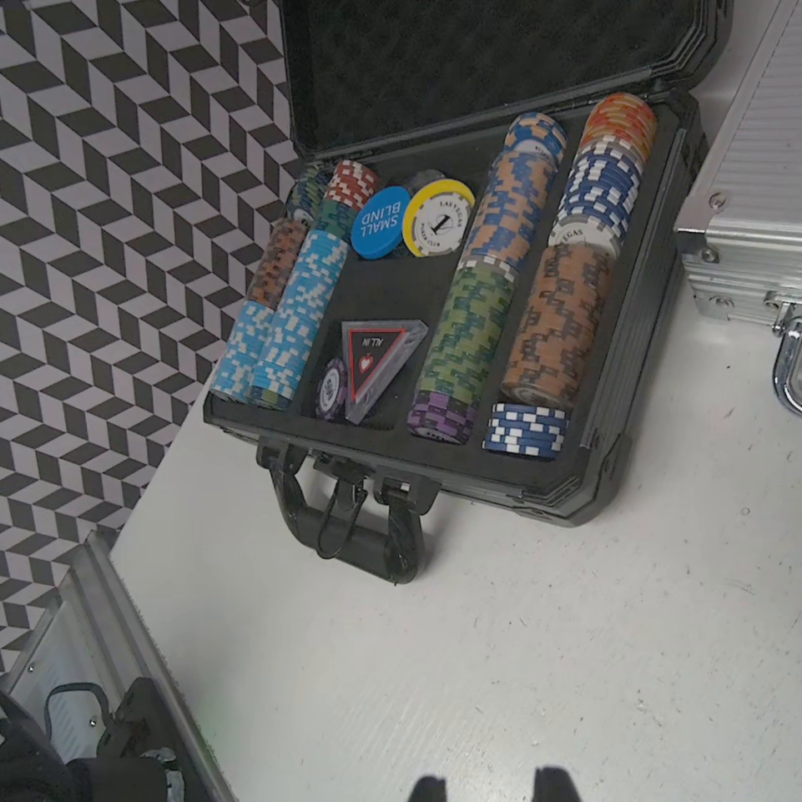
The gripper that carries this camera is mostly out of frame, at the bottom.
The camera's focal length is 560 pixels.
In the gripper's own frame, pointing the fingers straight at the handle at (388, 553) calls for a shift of 0.029 m to the left and 0.092 m down.
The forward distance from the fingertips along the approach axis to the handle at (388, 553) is 0.200 m.
